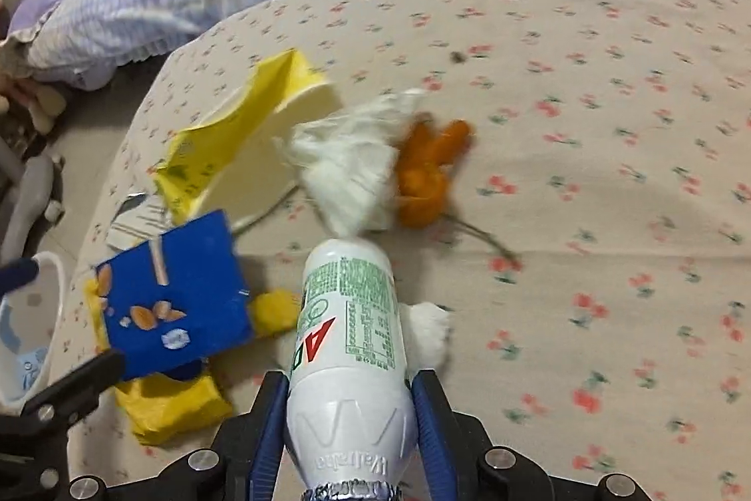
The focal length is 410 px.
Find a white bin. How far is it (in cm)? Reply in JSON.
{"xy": [17, 323], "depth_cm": 40.2}
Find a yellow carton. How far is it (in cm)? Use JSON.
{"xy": [243, 137], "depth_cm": 22.8}
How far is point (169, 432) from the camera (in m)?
0.19
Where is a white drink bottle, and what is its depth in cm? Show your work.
Location: (346, 336)
Endpoints: (291, 387), (408, 387)
Apparent span = 408 - 291 = 117 px
True span ≈ 3.1 cm
Distance = focal length · true span / apparent span = 410 · 3.1 / 117 = 10.9 cm
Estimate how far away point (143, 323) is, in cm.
19.4
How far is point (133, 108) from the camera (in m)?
1.08
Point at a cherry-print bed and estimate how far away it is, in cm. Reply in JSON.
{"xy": [649, 223], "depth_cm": 16.0}
